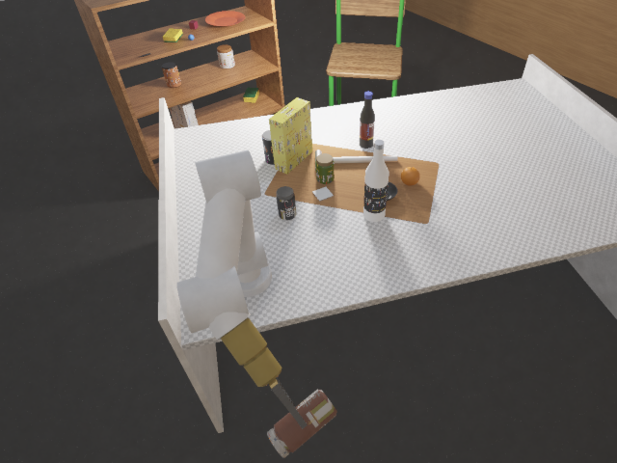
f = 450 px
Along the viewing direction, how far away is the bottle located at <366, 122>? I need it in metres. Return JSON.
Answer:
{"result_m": 1.74}
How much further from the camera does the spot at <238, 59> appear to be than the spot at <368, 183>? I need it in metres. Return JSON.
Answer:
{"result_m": 1.21}
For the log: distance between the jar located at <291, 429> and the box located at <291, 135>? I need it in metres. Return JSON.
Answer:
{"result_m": 1.07}
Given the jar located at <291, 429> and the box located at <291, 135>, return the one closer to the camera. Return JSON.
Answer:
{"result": "jar"}
